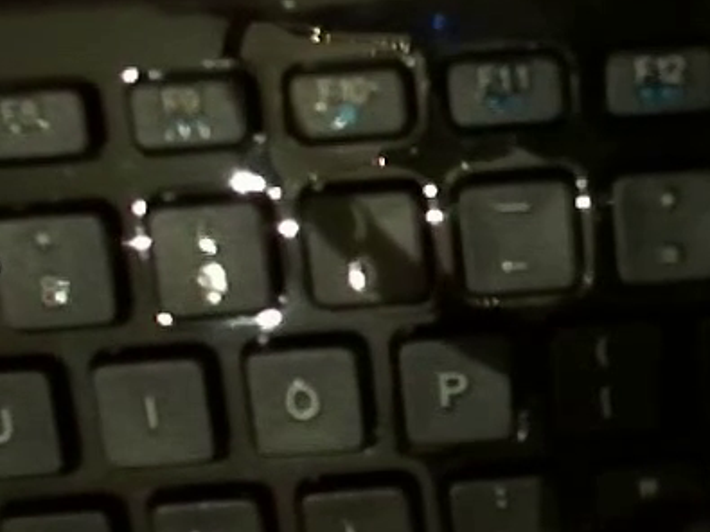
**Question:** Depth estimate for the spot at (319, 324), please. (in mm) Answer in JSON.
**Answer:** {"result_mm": 170}

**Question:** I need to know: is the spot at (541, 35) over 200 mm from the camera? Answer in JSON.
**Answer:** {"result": false}

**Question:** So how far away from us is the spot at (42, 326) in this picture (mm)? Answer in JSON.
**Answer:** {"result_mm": 173}

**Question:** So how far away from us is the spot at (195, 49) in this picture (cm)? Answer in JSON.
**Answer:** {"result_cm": 16.5}

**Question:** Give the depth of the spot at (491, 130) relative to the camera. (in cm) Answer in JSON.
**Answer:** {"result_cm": 16.0}

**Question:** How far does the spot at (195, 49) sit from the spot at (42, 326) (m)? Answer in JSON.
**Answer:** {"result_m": 0.039}

